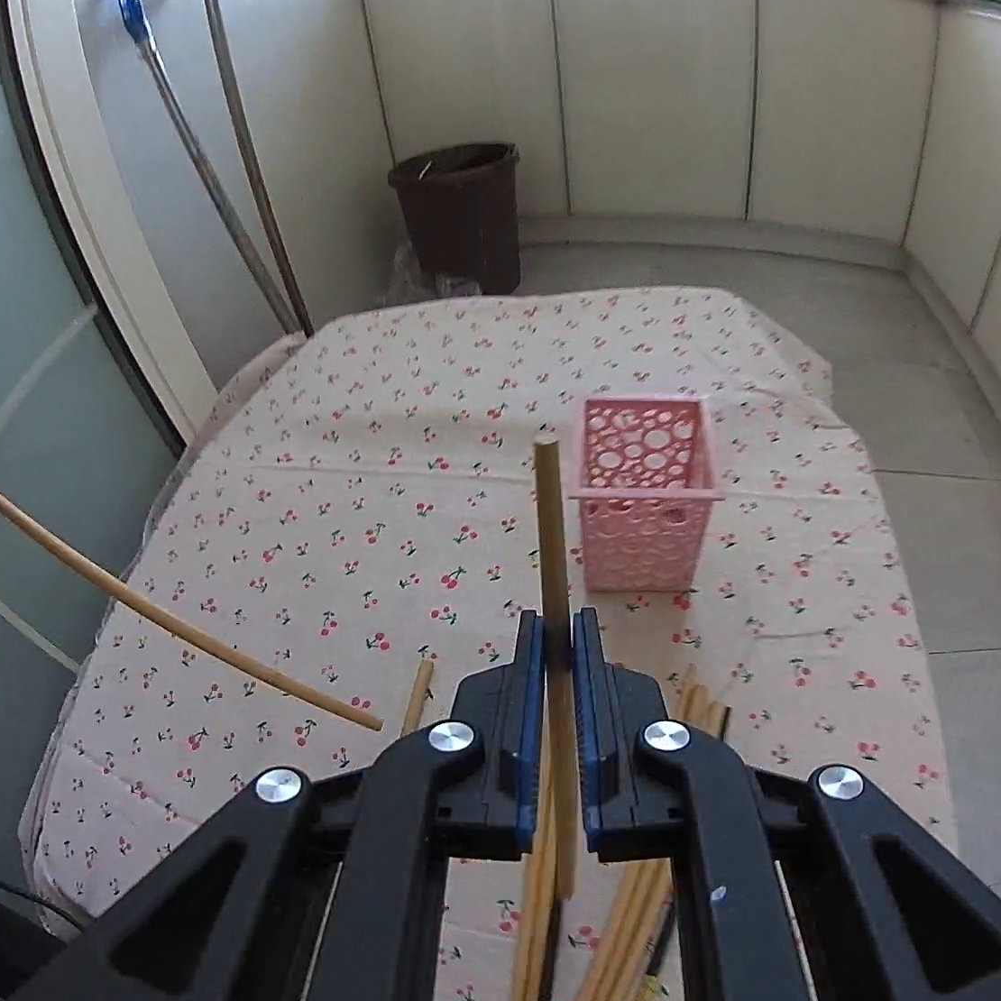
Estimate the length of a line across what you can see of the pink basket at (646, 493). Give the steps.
Physical span: about 11.8 cm
Opposite edges: (646, 396), (646, 591)
Apparent span = 591 - 396 = 195 px
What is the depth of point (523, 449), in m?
0.432
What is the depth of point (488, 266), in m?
1.012
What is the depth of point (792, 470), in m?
0.401
